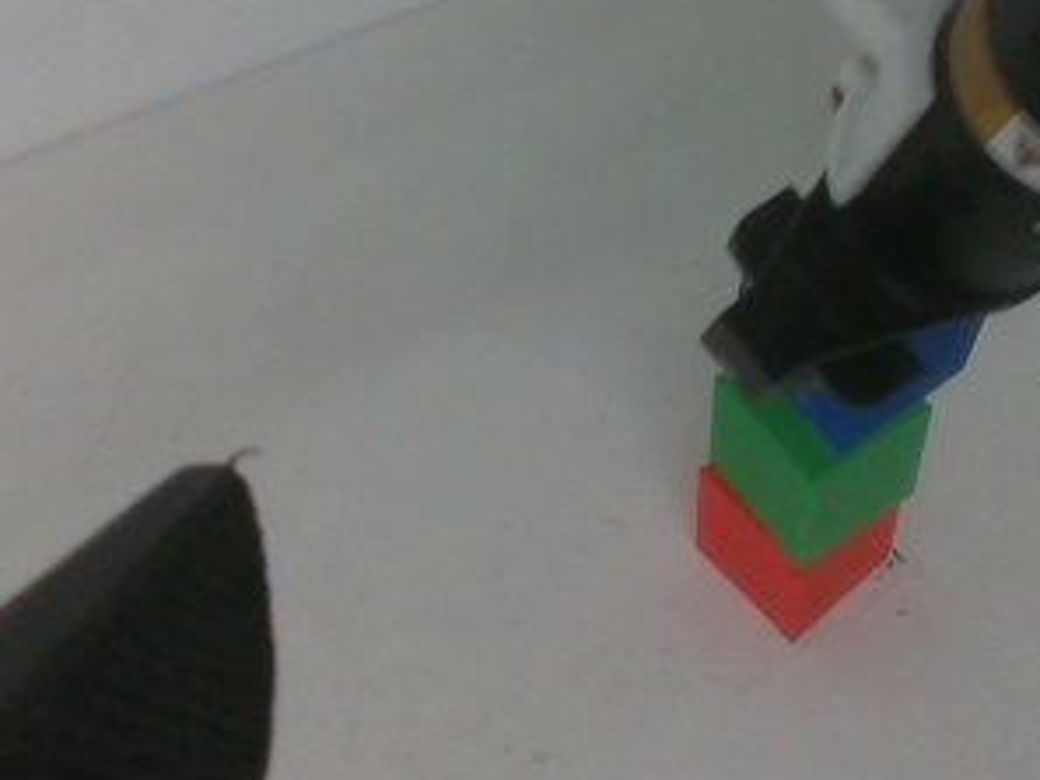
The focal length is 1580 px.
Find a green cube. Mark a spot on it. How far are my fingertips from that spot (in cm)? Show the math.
Where the fingertips would meet: at (767, 546), depth ≈ 11.9 cm
Green cube: at (814, 491), depth ≈ 48.2 cm
Ahead = object depth - fingertip depth = 48.2 - 11.9 = 36.3 cm
Right of the fingertips ≈ 2.6 cm
Down from the fingertips ≈ 7.1 cm
Total distance = √(ahead² + right² + down²) = √(36.3² + 2.6² + 7.1²) = 37.1 cm
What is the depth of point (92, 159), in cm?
70.8
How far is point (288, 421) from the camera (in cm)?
61.0
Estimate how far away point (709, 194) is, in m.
0.69
